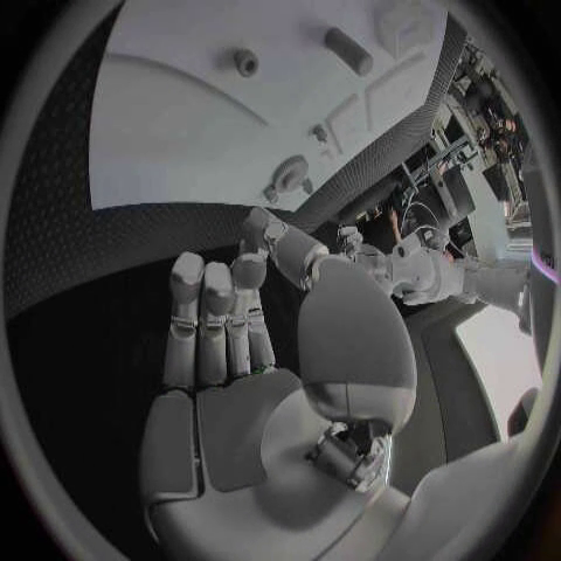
range the disc at (292, 175) to point (292, 185): 1.9 centimeters
distant one of point (167, 172), the disc at (292, 175): the disc at (292, 175)
point (355, 127) distance to camera: 18.2 centimeters
closest to lens, point (199, 237) or point (350, 123): point (350, 123)
point-to-point distance point (167, 172)–point (222, 205): 10.6 centimeters
point (382, 138) camera depth: 25.1 centimeters
